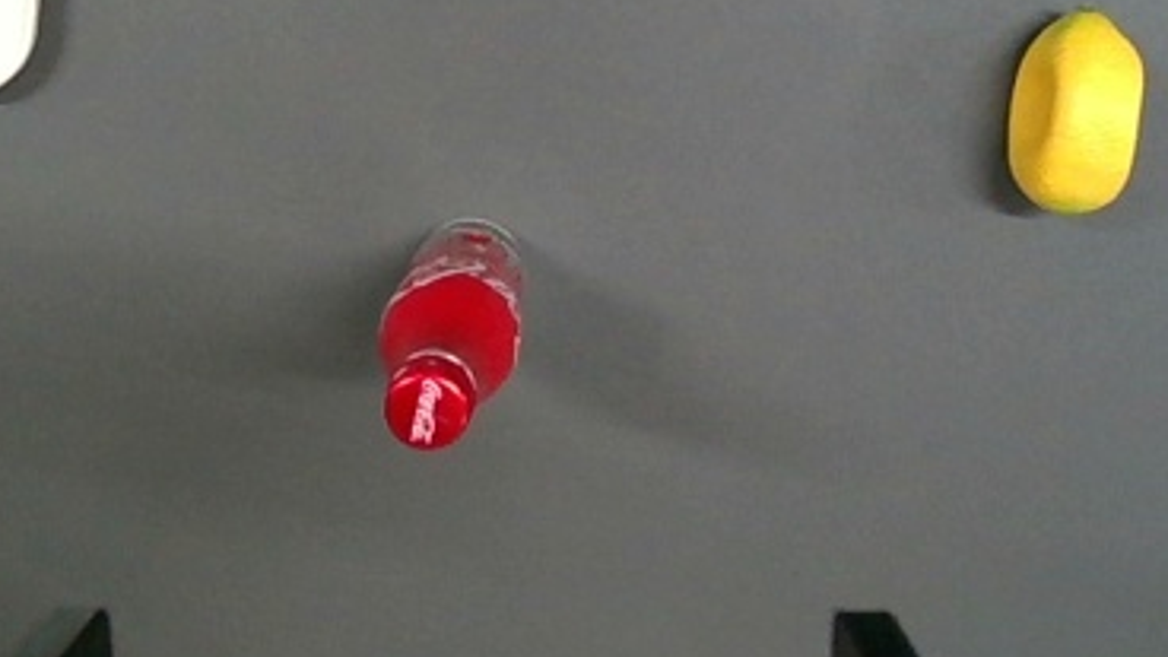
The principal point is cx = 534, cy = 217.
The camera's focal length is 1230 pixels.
If the camera's axes are x right, y up, z backward, what are the coordinates of the lemon relative to the camera, in centimeters?
(22.2, 4.0, -50.2)
Where would the red bottle be in the camera's coordinate system (x right, y up, z backward)? Give x, y, z in centimeters.
(-3.0, -3.4, -43.4)
